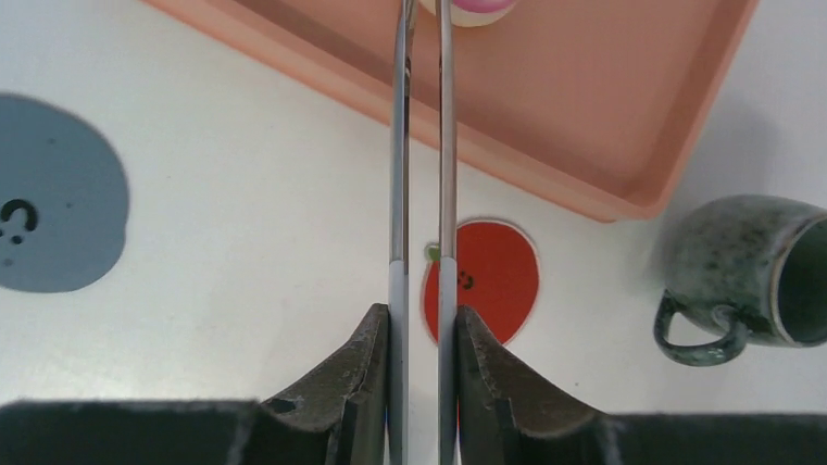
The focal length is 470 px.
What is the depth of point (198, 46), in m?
0.225
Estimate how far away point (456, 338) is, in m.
0.117
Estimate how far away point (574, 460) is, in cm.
3.8
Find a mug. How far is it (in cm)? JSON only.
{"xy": [734, 265], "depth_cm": 27.0}
